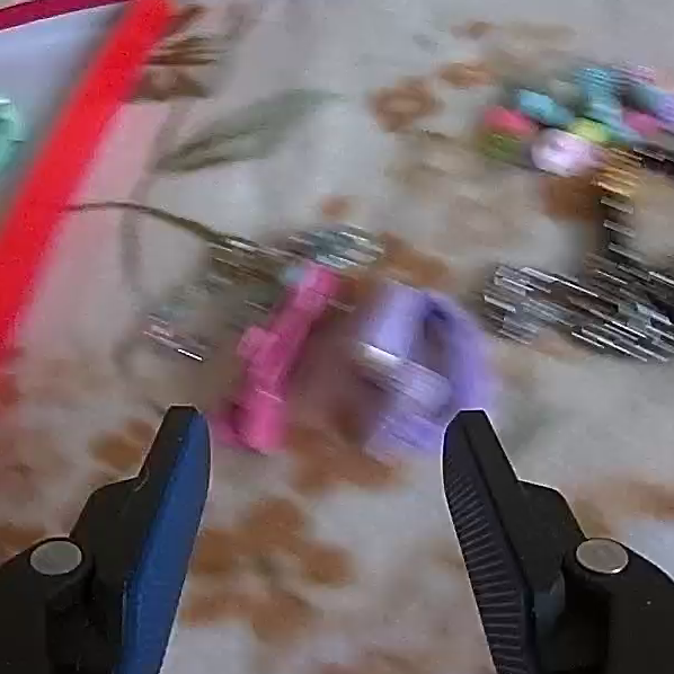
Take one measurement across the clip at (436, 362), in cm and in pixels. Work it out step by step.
Real span ≈ 3.2 cm
Edges: (363, 373), (485, 356)
Apparent span = √((485 − 363)² + (373 − 356)²) = 123 px
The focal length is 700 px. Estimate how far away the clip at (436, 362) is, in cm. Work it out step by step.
Depth = focal length × real span ÷ apparent span = 700 × 3.2 ÷ 123 = 18.2 cm
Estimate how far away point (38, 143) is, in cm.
32.6
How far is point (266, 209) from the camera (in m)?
0.25
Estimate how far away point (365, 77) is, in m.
0.27
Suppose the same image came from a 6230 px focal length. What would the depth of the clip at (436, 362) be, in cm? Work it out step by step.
Depth = focal length × real span ÷ apparent span = 6230 × 3.2 ÷ 123 = 162.1 cm
